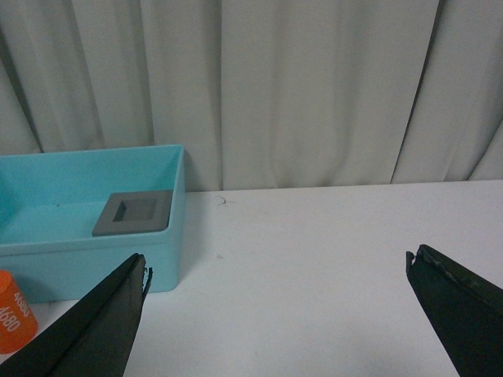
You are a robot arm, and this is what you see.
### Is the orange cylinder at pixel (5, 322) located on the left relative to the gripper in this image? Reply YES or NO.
YES.

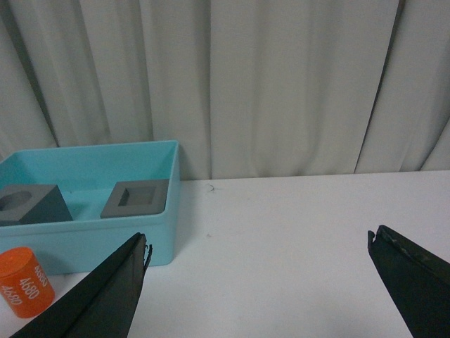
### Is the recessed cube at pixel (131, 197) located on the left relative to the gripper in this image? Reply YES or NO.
YES.

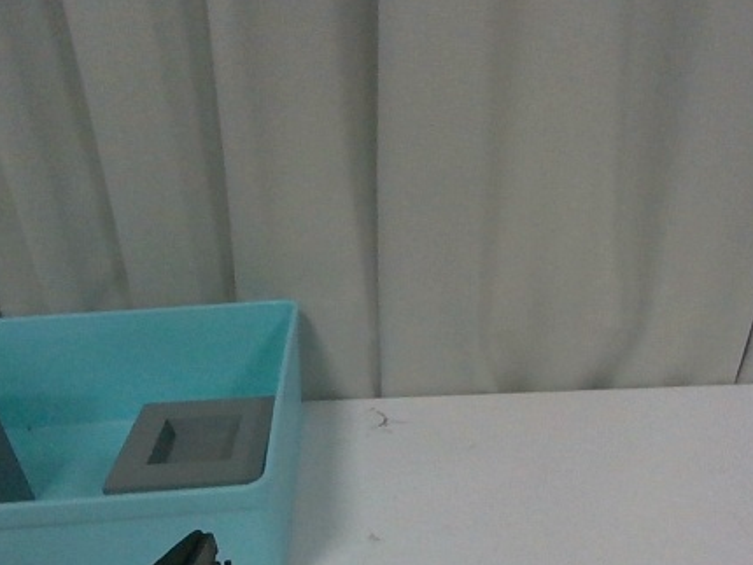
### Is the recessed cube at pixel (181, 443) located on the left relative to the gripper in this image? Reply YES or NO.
YES.

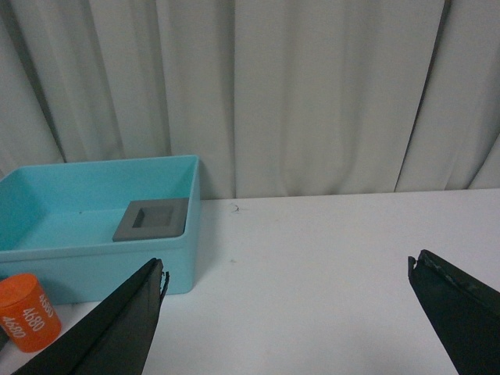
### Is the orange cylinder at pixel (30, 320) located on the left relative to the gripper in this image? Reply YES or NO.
YES.

